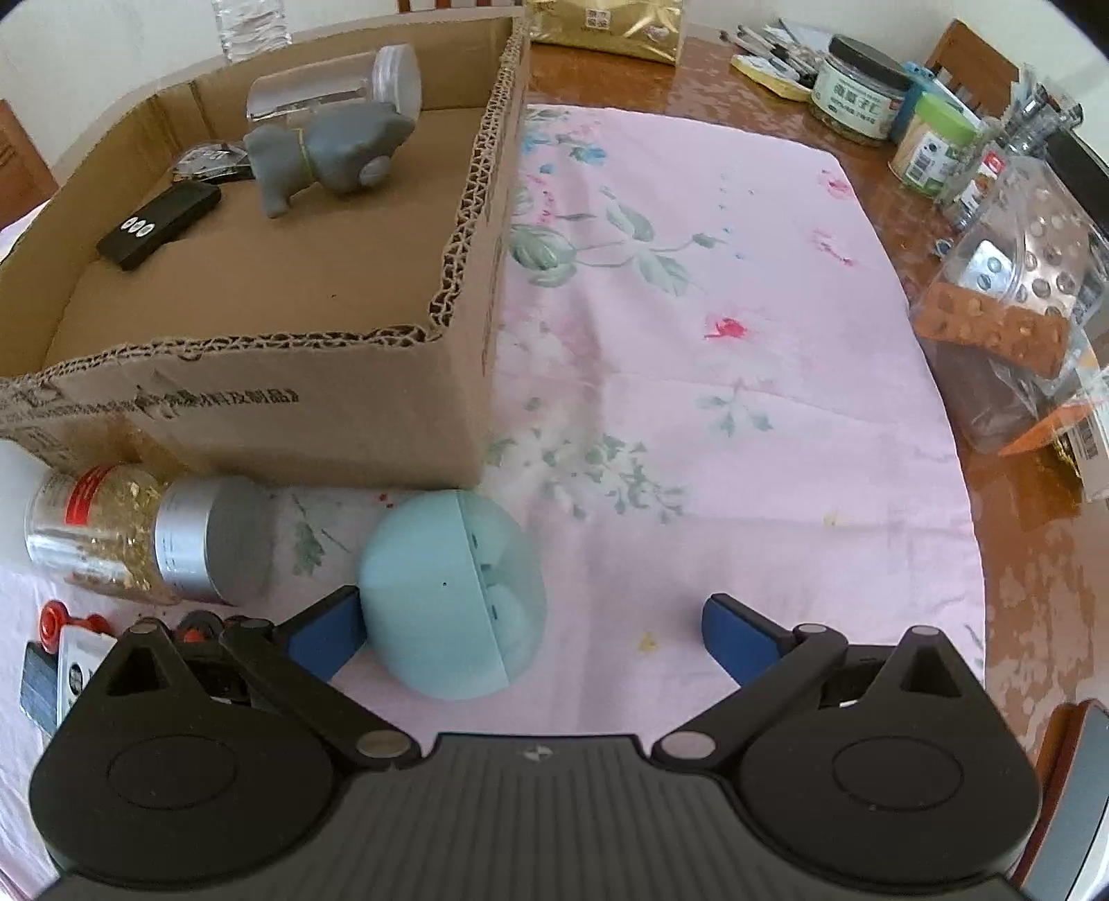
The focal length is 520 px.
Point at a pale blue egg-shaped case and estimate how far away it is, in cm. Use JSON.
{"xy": [451, 595], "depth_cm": 11.5}
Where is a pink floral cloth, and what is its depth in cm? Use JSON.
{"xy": [693, 346], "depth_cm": 18.8}
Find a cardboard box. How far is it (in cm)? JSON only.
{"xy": [276, 415], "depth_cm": 11.1}
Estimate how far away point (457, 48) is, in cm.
20.9
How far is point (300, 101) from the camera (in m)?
0.201
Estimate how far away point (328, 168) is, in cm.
17.6
